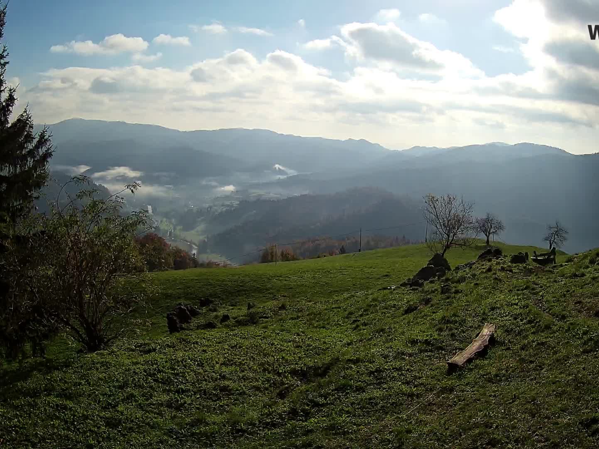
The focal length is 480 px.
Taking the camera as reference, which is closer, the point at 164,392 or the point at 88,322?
the point at 164,392

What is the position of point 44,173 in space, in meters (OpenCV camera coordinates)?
(-13.14, -2.63, 24.82)

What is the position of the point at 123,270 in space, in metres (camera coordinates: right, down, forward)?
(-7.38, 1.93, 20.20)

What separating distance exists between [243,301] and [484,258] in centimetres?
1755

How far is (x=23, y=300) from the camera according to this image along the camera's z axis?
61.9 feet

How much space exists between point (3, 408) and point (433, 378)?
488 inches

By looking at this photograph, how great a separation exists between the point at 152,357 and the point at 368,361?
26.5 feet

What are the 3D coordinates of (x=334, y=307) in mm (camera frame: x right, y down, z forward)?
(1972, 4651, 26986)

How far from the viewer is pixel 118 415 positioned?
1406 centimetres

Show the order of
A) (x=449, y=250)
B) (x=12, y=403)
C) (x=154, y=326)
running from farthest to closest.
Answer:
(x=449, y=250) → (x=154, y=326) → (x=12, y=403)

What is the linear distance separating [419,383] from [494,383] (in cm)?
227

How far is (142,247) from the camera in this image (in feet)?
75.7

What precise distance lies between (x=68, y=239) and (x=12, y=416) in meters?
7.17

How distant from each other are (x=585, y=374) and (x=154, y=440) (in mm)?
11192

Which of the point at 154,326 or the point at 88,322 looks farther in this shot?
the point at 154,326

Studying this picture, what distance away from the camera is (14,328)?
22.4 meters

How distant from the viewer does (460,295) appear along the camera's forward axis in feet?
72.1

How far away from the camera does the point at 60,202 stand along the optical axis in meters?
21.2

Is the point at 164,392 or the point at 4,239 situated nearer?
the point at 164,392

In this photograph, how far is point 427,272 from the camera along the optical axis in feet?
98.0

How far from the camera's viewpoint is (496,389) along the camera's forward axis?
41.1 feet

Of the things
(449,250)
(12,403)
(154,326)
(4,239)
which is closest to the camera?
(12,403)

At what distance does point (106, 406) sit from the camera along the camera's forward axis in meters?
14.4
